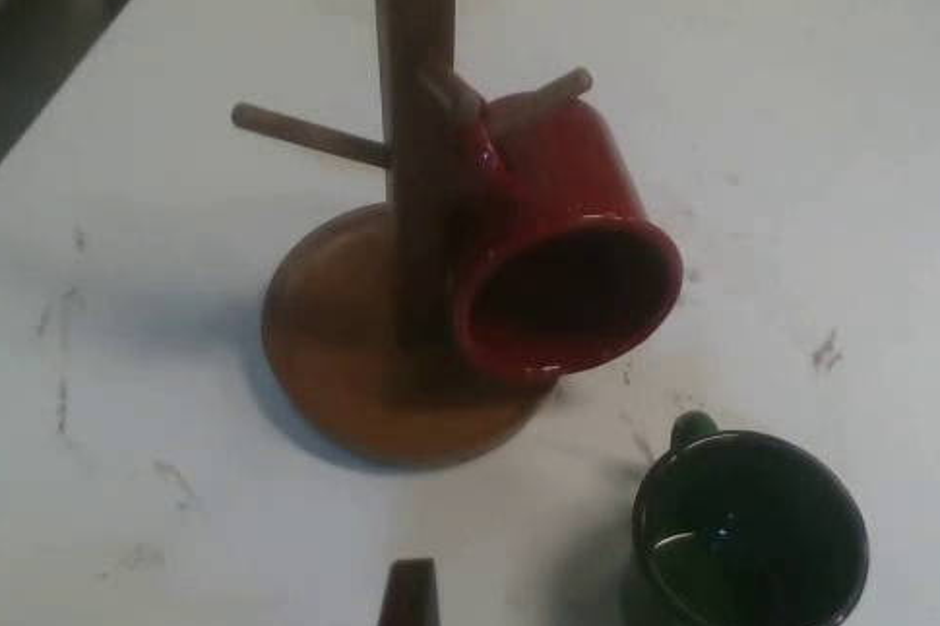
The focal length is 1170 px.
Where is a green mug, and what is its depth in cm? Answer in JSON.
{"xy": [751, 545], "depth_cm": 48.7}
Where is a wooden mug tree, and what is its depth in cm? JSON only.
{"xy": [409, 212], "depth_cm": 46.8}
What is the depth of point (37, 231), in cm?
59.0
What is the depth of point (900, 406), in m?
0.57
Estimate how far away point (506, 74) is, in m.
0.67
